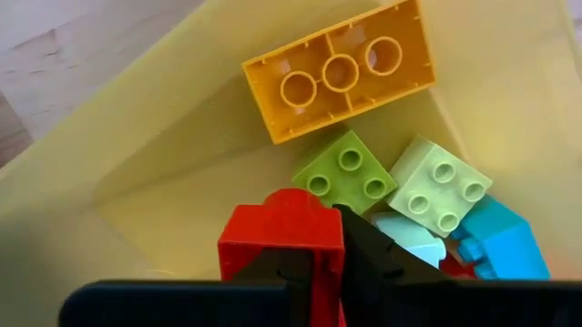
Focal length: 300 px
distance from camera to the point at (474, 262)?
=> 13.0 cm
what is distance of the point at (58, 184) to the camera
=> 14.6 cm
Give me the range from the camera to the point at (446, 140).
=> 13.7 cm
